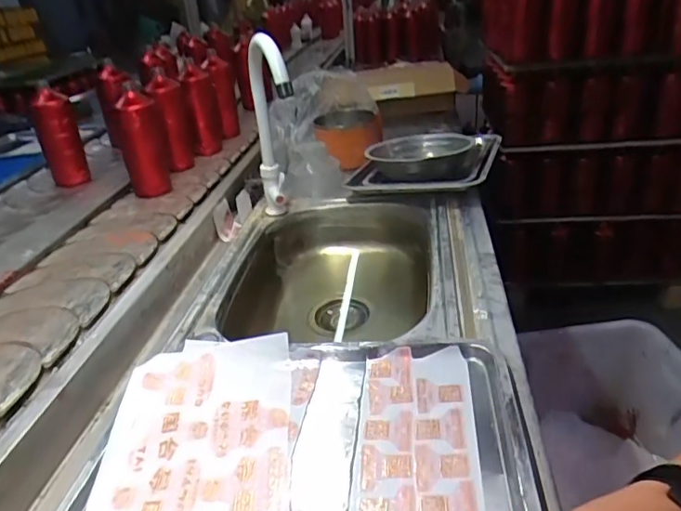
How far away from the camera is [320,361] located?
1.956 feet

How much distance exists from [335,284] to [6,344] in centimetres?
47.2

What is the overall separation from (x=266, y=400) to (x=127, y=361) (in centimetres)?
23.0

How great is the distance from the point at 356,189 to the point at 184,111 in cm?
46.3

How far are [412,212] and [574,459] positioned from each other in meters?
0.694

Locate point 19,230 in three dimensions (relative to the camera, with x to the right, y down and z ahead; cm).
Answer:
(-61.1, -4.7, 101.1)

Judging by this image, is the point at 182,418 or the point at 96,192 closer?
the point at 182,418

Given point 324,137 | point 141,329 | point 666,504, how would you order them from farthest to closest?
point 324,137 > point 141,329 > point 666,504

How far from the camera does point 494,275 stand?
0.723m

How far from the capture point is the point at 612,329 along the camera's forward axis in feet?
4.381

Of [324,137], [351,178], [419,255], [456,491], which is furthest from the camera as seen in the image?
[324,137]

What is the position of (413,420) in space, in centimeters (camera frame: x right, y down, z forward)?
(7.0, 15.8, 50.9)

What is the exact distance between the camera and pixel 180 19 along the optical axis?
7.890 ft

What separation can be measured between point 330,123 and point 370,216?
299mm

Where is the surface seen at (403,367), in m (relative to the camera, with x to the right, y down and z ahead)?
(0.068, 0.120, 0.570)

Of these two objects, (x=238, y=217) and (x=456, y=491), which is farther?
(x=238, y=217)

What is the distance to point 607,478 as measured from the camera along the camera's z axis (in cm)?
119.7

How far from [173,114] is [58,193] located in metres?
0.302

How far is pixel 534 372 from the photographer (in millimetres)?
1338

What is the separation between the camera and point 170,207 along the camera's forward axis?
101.1cm

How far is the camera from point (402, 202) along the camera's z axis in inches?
40.00

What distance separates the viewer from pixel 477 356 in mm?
572

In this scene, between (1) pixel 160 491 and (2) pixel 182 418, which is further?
(2) pixel 182 418
